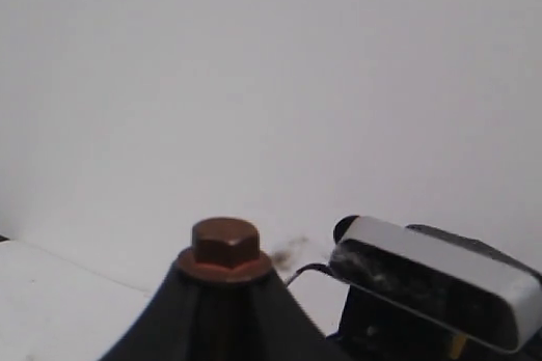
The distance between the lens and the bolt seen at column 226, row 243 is 4 inches.
